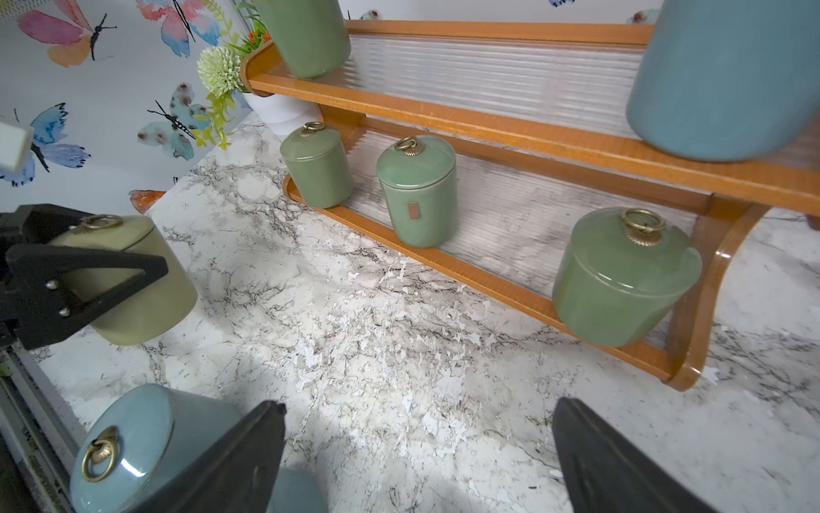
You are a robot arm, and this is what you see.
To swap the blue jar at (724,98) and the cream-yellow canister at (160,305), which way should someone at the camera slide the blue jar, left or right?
Left.
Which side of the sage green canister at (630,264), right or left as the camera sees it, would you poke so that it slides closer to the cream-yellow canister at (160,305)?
Right.
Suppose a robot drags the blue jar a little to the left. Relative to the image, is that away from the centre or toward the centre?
Toward the centre.
